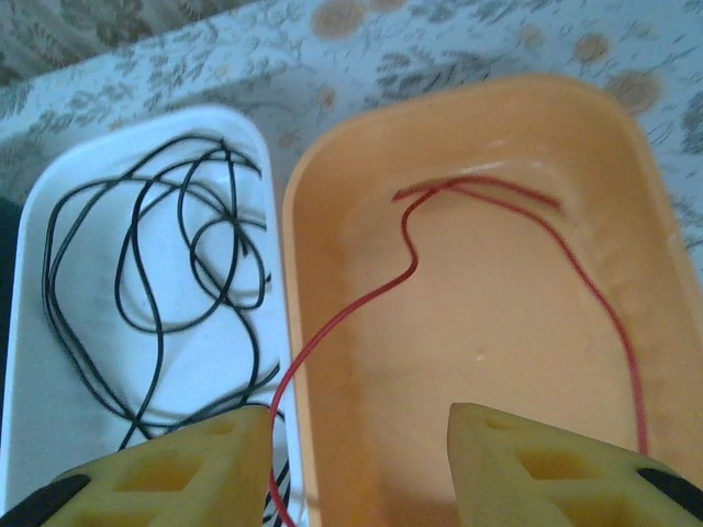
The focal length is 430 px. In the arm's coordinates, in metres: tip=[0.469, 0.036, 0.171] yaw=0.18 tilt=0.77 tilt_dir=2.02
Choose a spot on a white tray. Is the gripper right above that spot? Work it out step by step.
White tray: at (57, 428)
Where the gripper would land: (426, 405)
Error right in the picture ≈ -0.209 m
Error up in the picture ≈ -0.011 m
Picture right, in the arm's axes = (cos(yaw), sin(yaw)) = (cos(0.18), sin(0.18)) = (0.984, 0.179)
Picture up, in the arm's axes = (-sin(yaw), cos(yaw)) = (-0.179, 0.984)
Move = error right × picture right + error up × picture up = -0.209 × (0.984, 0.179) + (-0.011) × (-0.179, 0.984) = (-0.204, -0.048) m
Goal = tip + move = (0.469, 0.036) + (-0.204, -0.048) = (0.265, -0.012) m
Distance to move = √((-0.204)² + (-0.048)²) = 0.210 m
Lined up (within 0.02 m)? 0.210 ≥ 0.02, so no
